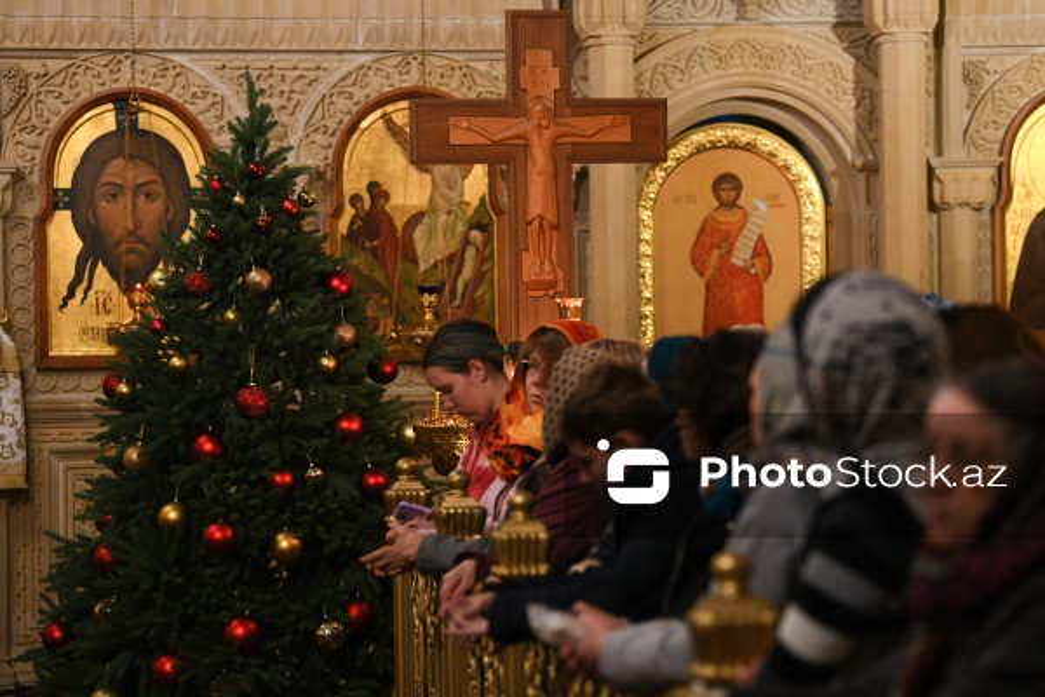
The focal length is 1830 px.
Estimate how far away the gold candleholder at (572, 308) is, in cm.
776.6
